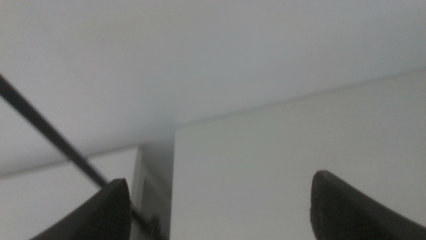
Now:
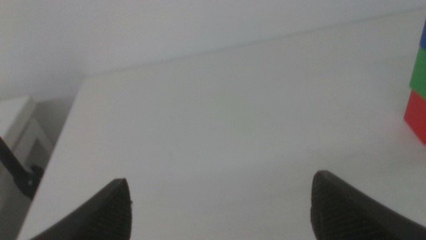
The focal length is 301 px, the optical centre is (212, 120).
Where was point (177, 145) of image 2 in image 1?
[273, 218]
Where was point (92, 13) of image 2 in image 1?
[188, 85]
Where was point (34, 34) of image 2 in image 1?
[143, 102]
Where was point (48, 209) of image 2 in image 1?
out of view
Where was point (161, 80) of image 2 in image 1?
[247, 135]
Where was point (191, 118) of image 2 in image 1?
[280, 188]
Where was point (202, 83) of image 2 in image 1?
[285, 145]
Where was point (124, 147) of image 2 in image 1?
[231, 214]
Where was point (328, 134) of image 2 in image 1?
hidden
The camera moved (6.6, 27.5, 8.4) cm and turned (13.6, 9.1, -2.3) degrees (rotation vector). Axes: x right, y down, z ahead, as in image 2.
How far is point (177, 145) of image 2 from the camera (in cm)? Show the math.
Same point in image 1: (273, 218)
Lens distortion: small
With the camera's turn undone = (273, 218) rotated by (-13.6, -9.1, 2.3) degrees = (222, 304)
Shift in y = 304 - 145 = 159 px
Pixels from centre = 304 - 120 = 184 px
Depth = (focal length * move down - pixels from centre * move ahead) / shift = (301 * 27.5 - 184 * 8.4) / 159 = (8277.5 - 1545.6) / 159 = 6731.9 / 159 = 42.3 cm
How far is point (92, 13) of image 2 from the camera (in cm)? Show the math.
Same point in image 1: (188, 85)
Lens distortion: small
With the camera's turn undone = (188, 85) rotated by (-13.6, -9.1, 2.3) degrees = (139, 155)
Shift in y = 155 - 13 = 142 px
Pixels from centre = 155 - 120 = 35 px
Depth = (focal length * move down - pixels from centre * move ahead) / shift = (301 * 27.5 - 35 * 8.4) / 142 = (8277.5 - 294) / 142 = 7983.5 / 142 = 56.2 cm
